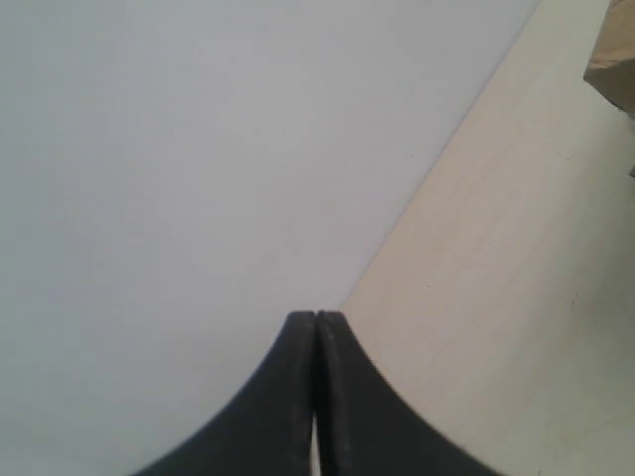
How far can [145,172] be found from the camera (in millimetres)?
633

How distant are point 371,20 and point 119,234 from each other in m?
0.43

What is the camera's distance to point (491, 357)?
397 millimetres

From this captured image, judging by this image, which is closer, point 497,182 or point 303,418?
point 303,418

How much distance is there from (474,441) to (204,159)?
17.53 inches

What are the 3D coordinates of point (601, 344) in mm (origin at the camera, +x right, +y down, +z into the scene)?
(179, 81, 309)

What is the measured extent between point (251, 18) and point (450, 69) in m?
0.26

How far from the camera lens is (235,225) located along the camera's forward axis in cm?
67.5

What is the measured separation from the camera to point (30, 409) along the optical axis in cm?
76.2

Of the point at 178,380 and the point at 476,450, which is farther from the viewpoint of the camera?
the point at 178,380

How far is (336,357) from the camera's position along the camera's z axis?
0.09 m

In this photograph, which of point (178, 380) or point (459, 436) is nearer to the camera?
point (459, 436)

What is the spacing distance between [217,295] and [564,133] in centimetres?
49.5

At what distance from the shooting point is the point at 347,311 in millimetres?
730

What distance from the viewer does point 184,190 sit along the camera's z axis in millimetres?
648

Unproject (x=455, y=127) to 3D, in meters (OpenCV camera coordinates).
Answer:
(0.188, -0.119, 0.658)

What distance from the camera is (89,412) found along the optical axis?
30.55 inches

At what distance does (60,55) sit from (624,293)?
1.973 feet

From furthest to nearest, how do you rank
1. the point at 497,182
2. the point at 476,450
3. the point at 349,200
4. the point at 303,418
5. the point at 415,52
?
the point at 349,200 → the point at 415,52 → the point at 497,182 → the point at 476,450 → the point at 303,418

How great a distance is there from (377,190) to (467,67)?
0.642 feet

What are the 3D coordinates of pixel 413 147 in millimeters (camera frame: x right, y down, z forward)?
(132, -93, 662)

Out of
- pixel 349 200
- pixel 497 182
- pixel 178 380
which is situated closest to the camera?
pixel 497 182

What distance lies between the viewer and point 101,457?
81.8 centimetres
